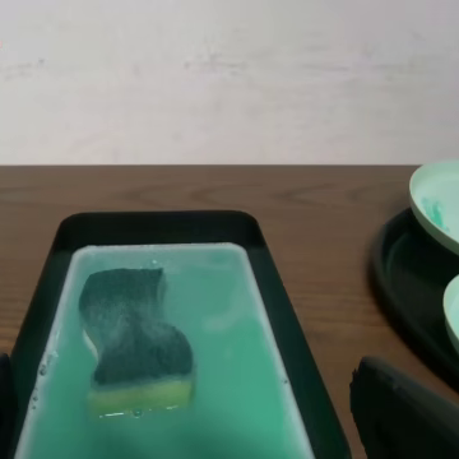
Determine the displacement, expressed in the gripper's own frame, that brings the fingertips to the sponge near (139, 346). left 3.3 cm, down 14.0 cm, forward 16.8 cm
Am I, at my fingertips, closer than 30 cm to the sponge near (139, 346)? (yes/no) yes
